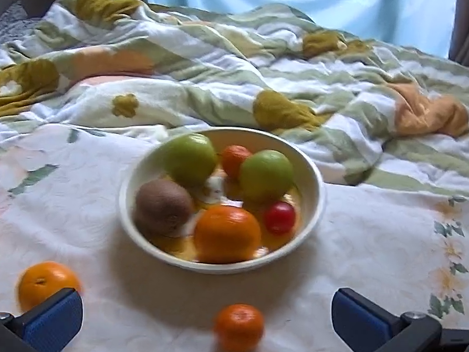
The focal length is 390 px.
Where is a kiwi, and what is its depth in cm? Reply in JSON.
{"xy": [165, 206], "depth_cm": 34.1}
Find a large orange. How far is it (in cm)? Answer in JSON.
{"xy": [226, 235], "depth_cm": 30.6}
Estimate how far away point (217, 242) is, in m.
0.31
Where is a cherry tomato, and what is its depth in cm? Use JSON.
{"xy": [278, 218], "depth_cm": 34.1}
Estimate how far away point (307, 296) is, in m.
0.31
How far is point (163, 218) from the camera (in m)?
0.34
